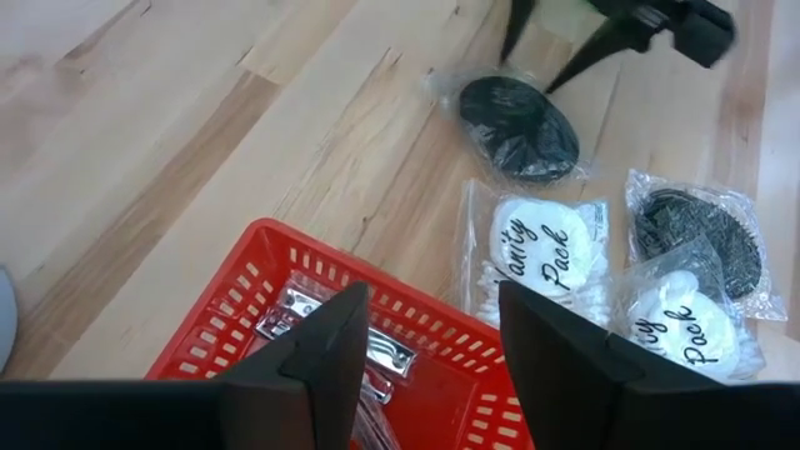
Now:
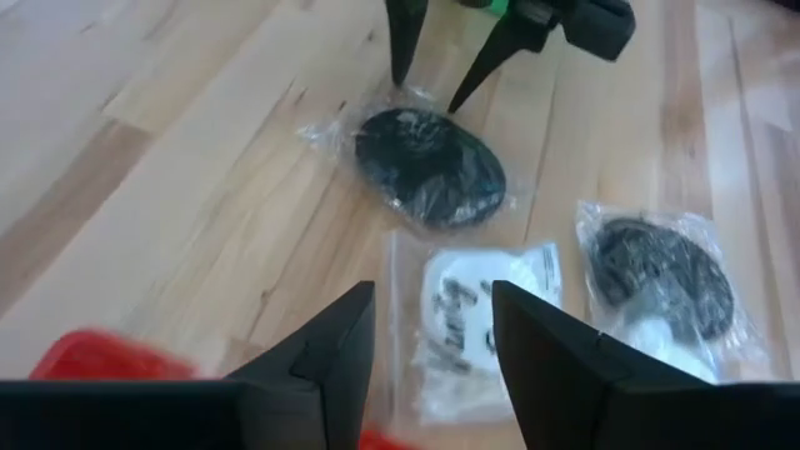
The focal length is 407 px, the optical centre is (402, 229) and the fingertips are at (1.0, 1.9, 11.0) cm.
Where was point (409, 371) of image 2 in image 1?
[476, 289]
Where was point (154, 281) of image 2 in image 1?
[282, 201]
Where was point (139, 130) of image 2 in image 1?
[268, 82]
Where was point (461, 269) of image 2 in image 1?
[526, 213]
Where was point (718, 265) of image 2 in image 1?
[751, 237]
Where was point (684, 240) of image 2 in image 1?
[723, 213]
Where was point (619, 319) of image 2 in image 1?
[653, 269]
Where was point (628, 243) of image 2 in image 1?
[670, 209]
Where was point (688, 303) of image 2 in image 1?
[718, 265]
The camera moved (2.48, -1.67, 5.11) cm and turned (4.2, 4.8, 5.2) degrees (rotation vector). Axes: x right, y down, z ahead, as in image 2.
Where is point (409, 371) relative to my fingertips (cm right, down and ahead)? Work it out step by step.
Same point in image 1: (476, 289)
Lens distortion: small
Without the rotation = (476, 289) rotated by (-4.2, -4.8, -5.2) degrees = (448, 313)
Disparity in y = 313 - 371 = -58 px
Pixels from centre = 313 - 229 = 84 px
Depth = (focal length * move down - pixels from centre * move ahead) / disparity = (407 * (-1.67) - 84 * 5.11) / (-58) = (-679.69 - 429.24) / (-58) = -1108.93 / (-58) = 19.1 cm
Right of the camera = (x - centre x) * depth / focal length = (409 - 402) * 19.1 / 407 = 0.3 cm
Down from the camera = (y - centre y) * depth / focal length = (371 - 229) * 19.1 / 407 = 6.7 cm
Offset = (right, down, depth) - fingertips = (0.3, 6.7, 19.1) - (1.0, 1.9, 11.0) = (-0.7, 4.8, 8.1) cm
If I closed now, would that point be between the fingertips? no
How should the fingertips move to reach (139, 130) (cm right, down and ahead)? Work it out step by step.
Same point in image 1: (268, 82)
Lens distortion: small
Without the rotation = (268, 82) rotated by (-4.2, -4.8, -5.2) degrees = (221, 125)
Disparity in x = 221 - 139 = 82 px
Pixels from centre = 221 - 402 = -181 px
Depth = (focal length * move right - pixels from centre * move ahead) / disparity = (407 * 2.48 - (-181) * 5.11) / 82 = (1009.36 - (-924.91)) / 82 = 1934.27 / 82 = 23.6 cm
Right of the camera ≈ -15.4 cm
Down from the camera ≈ -5.8 cm
Offset = (right, down, depth) - fingertips = (-15.4, -5.8, 23.6) - (1.0, 1.9, 11.0) = (-16.4, -7.7, 12.6) cm
If I closed now, would that point be between the fingertips? no
